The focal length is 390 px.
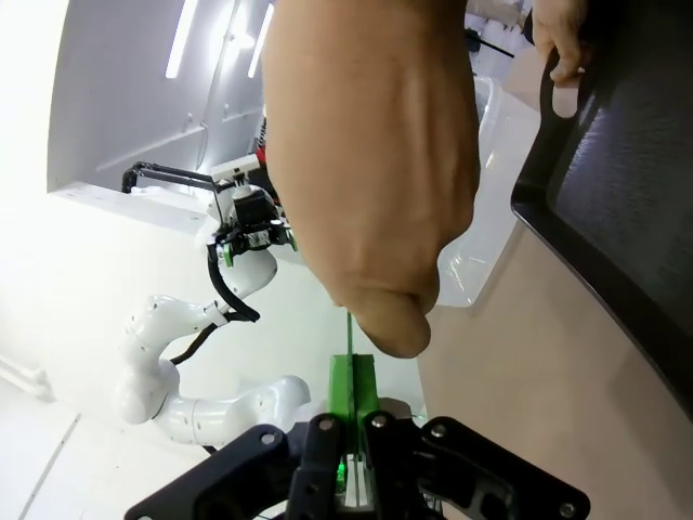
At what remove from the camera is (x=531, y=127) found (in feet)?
1.37

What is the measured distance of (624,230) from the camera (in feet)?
0.92

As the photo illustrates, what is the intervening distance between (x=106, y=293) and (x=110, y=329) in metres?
0.27

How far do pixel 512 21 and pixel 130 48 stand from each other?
2769mm

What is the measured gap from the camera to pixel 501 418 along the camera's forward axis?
0.40 metres

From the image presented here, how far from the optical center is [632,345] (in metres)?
0.24

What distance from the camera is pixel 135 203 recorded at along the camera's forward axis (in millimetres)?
1860

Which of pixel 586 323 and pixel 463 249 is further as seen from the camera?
pixel 463 249

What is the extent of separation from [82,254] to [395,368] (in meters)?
1.82

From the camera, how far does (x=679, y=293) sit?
20.5 centimetres

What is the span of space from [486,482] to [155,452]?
3232 mm

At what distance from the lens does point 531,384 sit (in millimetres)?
365

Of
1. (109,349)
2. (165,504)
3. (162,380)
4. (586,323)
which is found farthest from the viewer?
(109,349)

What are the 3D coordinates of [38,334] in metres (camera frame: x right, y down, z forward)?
(-2.183, 0.453, 2.112)

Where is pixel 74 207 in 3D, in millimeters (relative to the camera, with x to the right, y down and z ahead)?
(-1445, -330, 1690)

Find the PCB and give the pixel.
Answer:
[350, 337]

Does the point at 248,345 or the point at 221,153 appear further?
the point at 221,153

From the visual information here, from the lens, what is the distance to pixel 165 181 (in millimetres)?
2125
